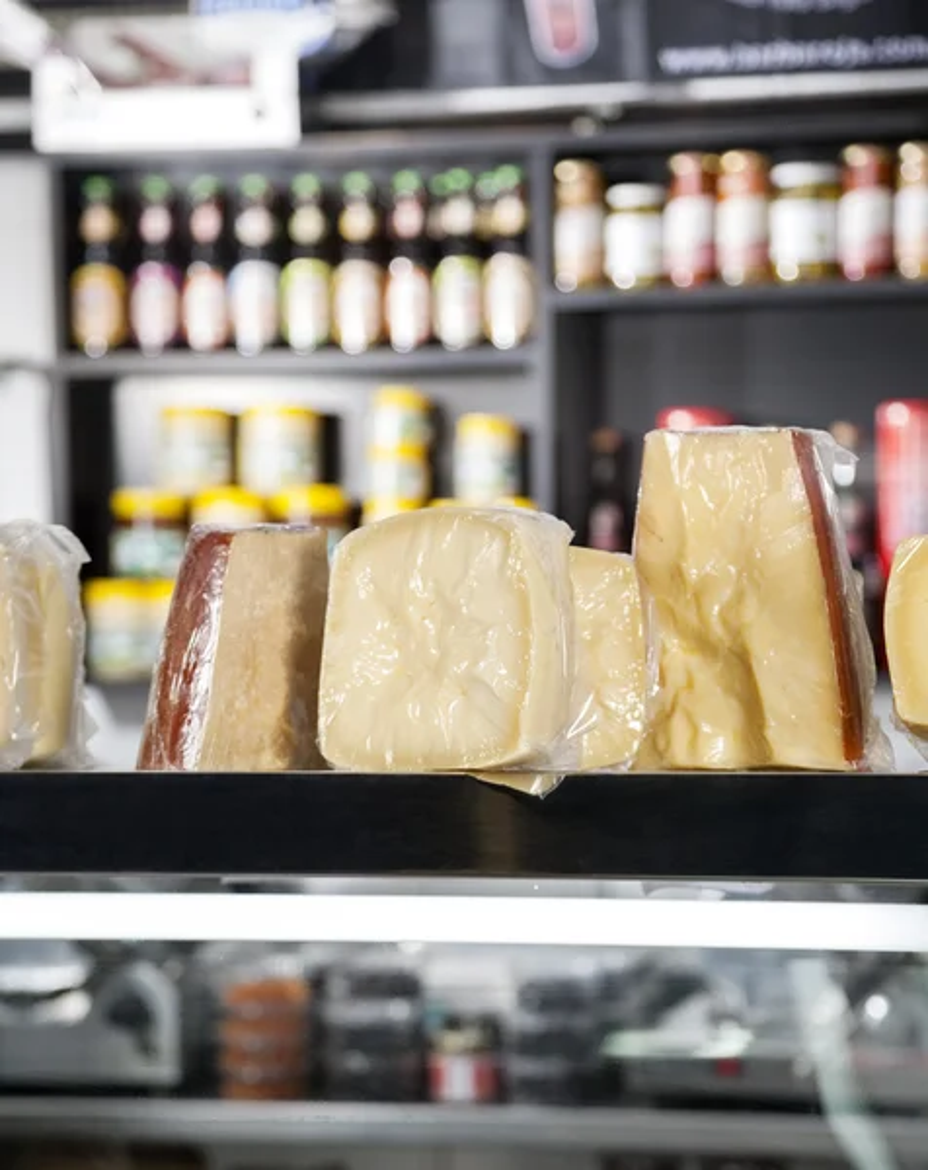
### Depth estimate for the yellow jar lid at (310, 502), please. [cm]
It's about 260.1 cm away.

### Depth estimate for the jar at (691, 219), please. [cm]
It's about 256.6 cm away.

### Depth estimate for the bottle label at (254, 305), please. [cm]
It's about 263.2 cm away.

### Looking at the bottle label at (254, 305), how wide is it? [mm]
roughly 55 mm

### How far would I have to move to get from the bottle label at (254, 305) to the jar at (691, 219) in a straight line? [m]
About 0.496 m.

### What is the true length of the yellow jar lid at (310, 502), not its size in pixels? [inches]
I'd guess 3.5 in.

